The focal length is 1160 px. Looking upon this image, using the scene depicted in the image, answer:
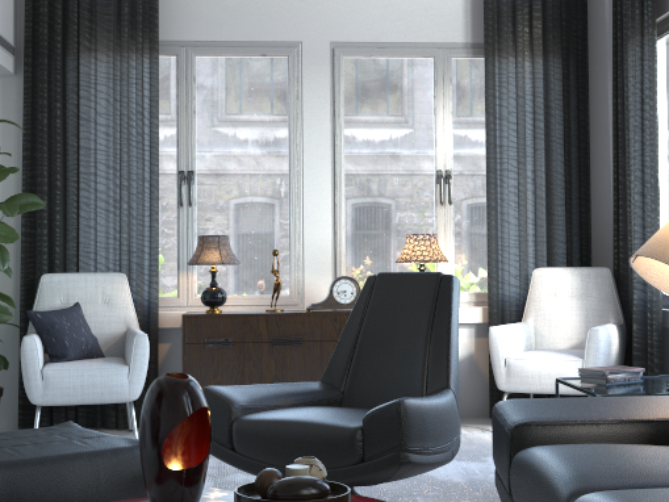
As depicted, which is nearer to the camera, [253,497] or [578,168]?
[253,497]

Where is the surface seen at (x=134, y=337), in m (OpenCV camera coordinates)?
(-0.95, 0.41, 5.62)

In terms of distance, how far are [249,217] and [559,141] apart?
1762mm

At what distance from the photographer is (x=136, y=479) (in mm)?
3206

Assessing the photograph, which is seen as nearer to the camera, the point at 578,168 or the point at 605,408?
the point at 605,408

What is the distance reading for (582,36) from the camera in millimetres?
6407

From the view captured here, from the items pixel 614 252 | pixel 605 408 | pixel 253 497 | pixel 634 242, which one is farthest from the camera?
pixel 614 252

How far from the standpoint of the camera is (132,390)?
18.4ft

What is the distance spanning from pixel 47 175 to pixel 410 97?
6.59 feet

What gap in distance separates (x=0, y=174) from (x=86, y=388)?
1.10 meters

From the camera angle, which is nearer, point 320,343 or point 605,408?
point 605,408

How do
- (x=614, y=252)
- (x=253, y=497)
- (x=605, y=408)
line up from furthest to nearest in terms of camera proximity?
(x=614, y=252), (x=605, y=408), (x=253, y=497)

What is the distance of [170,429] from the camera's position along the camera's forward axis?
8.12ft

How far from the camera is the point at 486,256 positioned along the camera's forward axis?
649cm

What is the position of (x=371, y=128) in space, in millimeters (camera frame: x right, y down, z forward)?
(206, -685, 6465)

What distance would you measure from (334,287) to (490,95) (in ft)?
4.54

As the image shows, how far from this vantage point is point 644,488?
8.63 feet

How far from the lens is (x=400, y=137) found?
6475 millimetres

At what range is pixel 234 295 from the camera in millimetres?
6414

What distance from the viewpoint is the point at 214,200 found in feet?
21.1

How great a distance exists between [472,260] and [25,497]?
385 cm

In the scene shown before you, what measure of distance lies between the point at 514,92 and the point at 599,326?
1.47 metres

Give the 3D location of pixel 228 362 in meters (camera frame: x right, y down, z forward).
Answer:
(-0.53, 0.56, 5.90)
